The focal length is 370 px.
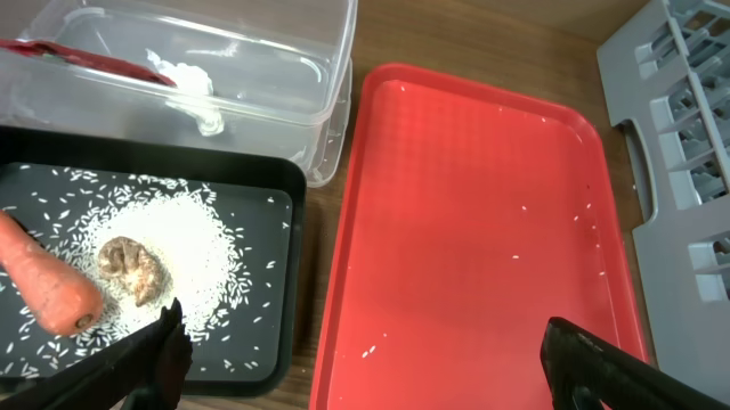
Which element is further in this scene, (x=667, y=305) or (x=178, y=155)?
(x=667, y=305)

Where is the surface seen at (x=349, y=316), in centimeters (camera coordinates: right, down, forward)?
(-1.3, 9.2, 30.9)

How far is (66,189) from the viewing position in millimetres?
306

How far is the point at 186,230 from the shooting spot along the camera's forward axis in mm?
311

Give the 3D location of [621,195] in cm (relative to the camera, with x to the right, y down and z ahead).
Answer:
(30.6, -1.3, 43.8)

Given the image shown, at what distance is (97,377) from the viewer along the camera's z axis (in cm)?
6.5

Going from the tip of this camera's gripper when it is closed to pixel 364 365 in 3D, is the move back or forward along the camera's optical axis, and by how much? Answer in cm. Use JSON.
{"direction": "forward", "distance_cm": 19.9}

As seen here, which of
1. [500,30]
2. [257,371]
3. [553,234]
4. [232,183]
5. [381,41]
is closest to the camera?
[257,371]

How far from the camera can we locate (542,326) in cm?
34.1

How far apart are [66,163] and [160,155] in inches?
3.26

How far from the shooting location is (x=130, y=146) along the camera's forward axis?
0.30 metres

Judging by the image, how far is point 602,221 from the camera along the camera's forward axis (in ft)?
1.33

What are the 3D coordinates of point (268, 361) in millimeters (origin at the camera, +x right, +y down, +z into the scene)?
(-74, 119, 283)

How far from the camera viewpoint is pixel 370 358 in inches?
11.71

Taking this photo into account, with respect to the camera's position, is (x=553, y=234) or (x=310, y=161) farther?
(x=553, y=234)

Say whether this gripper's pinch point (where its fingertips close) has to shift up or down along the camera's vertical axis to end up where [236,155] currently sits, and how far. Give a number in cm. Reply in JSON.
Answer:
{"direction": "up", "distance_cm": 7.7}

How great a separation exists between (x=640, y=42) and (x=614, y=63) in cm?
4.0

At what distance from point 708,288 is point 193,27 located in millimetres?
580

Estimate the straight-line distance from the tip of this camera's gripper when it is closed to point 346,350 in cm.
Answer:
21.7

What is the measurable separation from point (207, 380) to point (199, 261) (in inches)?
3.61

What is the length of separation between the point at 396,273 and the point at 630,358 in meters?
0.27

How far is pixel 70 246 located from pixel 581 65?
2.107 ft

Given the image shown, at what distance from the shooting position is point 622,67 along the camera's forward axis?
1.650ft

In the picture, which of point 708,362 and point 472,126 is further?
point 472,126

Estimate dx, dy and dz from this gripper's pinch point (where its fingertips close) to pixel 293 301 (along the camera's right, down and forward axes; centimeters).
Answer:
(-5.6, 4.2, 19.9)

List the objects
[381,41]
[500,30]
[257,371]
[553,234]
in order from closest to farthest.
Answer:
1. [257,371]
2. [553,234]
3. [381,41]
4. [500,30]

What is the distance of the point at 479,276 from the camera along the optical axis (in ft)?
1.15
